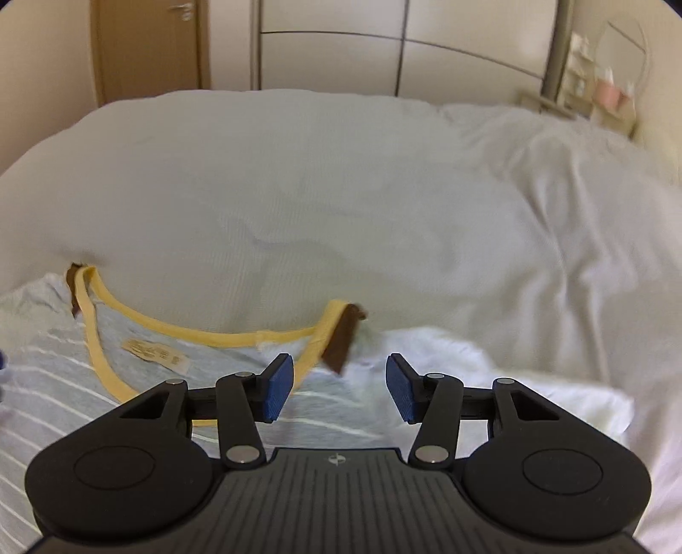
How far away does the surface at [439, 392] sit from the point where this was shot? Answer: 83 mm
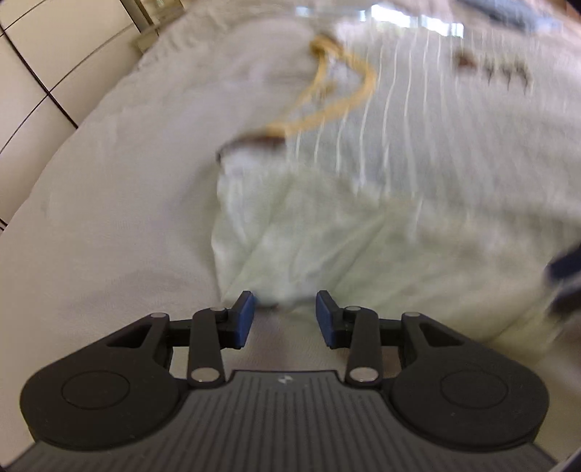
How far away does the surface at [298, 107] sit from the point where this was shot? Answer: 274 mm
